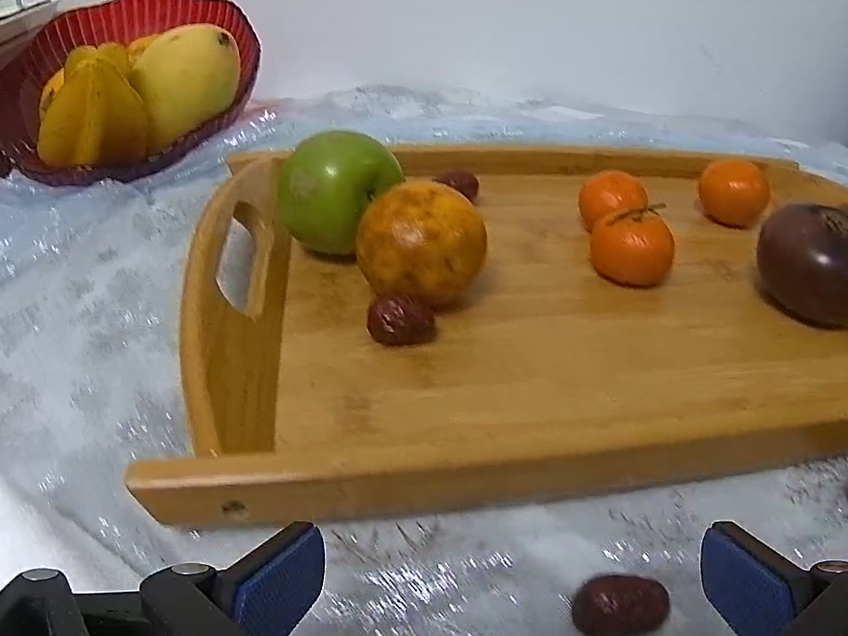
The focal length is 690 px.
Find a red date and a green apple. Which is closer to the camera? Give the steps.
Red date: at (615, 604), depth ~ 18.3 cm
Green apple: at (333, 174), depth ~ 28.2 cm
Comparison: 18.3 < 28.2
Closer to the camera: red date
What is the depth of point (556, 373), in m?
0.264
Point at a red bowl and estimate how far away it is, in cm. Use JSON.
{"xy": [143, 12], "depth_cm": 46.1}
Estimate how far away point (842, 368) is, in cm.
28.6
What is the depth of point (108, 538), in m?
0.187
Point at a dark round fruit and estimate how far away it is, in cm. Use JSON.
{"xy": [820, 266], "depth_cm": 29.0}
